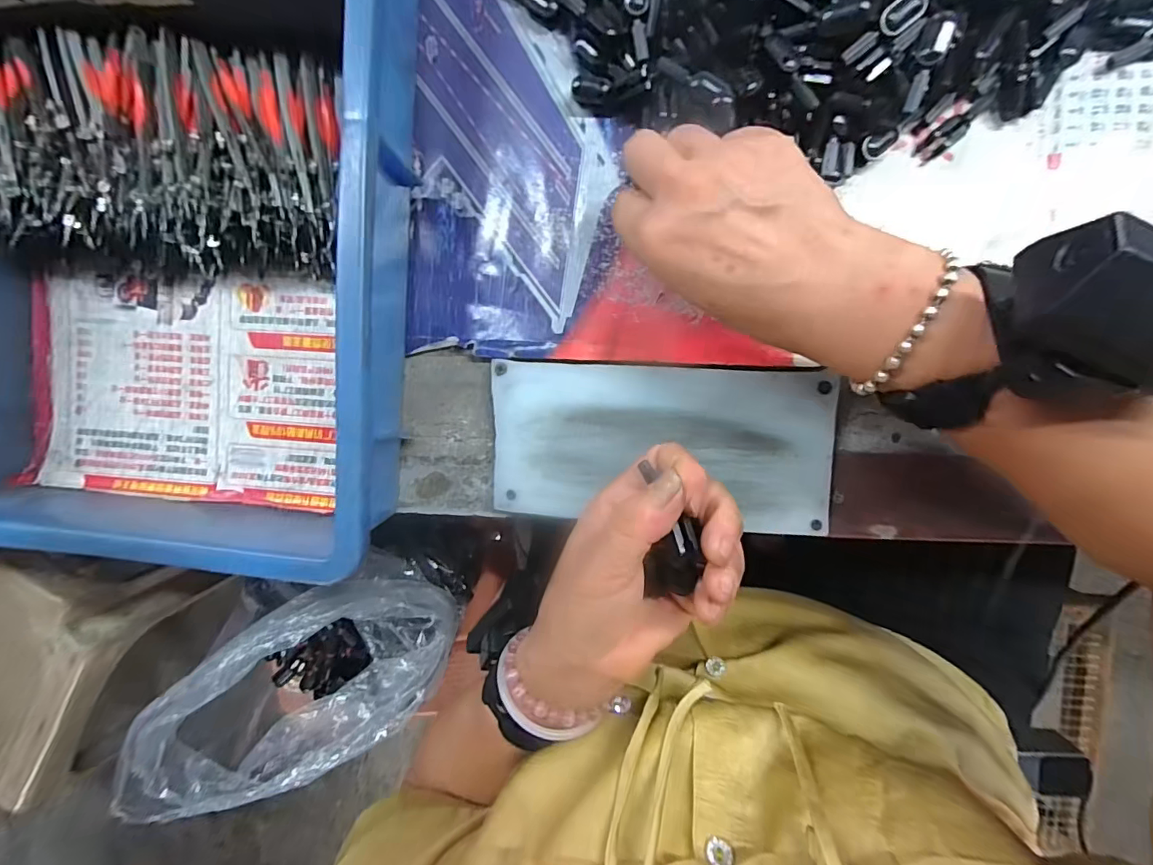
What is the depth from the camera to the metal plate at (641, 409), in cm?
29.3
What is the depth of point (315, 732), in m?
0.340
